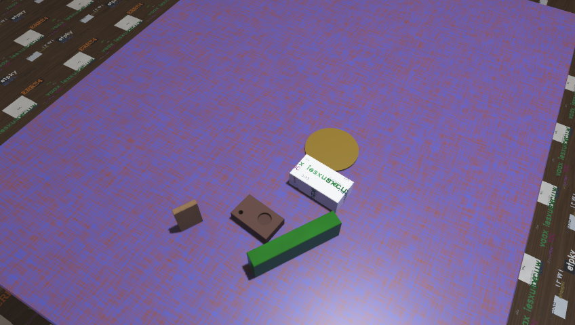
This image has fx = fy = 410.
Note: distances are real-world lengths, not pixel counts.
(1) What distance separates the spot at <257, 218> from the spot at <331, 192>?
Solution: 0.114 m.
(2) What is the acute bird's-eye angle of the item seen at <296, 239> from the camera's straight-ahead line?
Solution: 61 degrees.
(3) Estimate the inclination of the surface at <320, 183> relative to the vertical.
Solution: 90 degrees.
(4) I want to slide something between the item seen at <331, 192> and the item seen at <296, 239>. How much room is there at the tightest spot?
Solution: 0.019 m.
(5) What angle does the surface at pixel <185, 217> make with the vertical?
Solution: 0 degrees.
